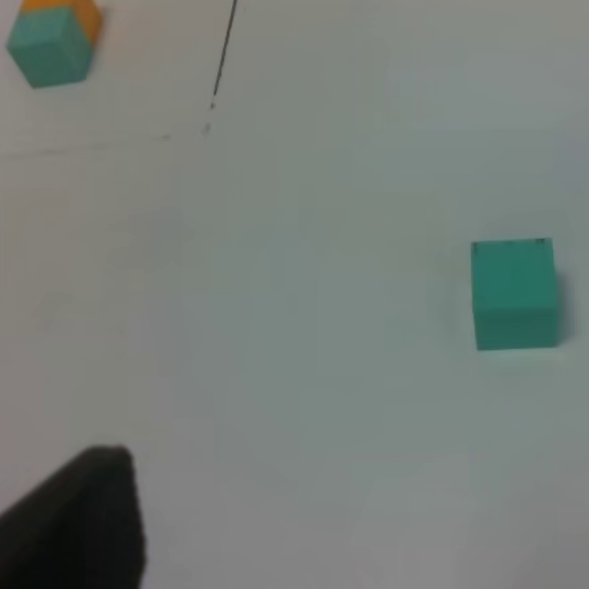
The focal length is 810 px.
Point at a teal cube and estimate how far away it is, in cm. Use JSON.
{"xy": [515, 292], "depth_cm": 38.2}
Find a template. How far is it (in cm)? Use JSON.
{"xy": [52, 31], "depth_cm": 56.2}
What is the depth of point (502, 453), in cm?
37.1
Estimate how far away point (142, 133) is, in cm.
54.7
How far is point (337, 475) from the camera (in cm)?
37.4
